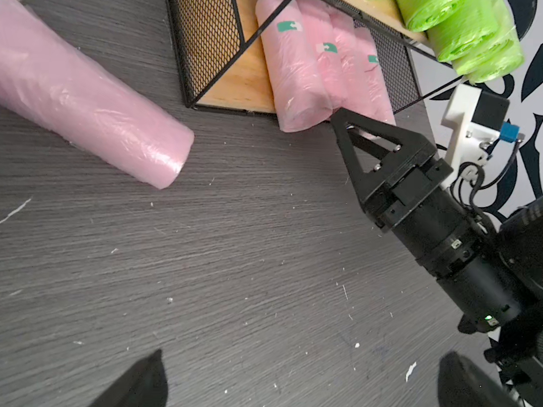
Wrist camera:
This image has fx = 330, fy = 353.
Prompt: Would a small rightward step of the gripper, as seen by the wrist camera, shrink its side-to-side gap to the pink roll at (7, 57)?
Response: no

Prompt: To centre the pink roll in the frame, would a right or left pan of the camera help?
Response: left

